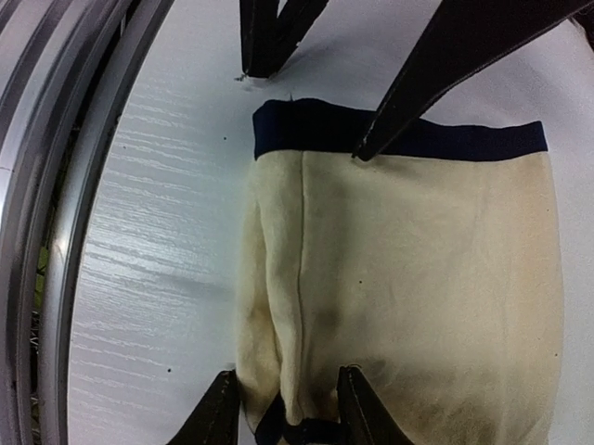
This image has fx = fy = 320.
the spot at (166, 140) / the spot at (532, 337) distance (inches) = 7.1
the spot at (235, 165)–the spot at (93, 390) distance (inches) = 3.7
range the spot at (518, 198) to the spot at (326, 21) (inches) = 4.6
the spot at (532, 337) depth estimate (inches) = 4.6
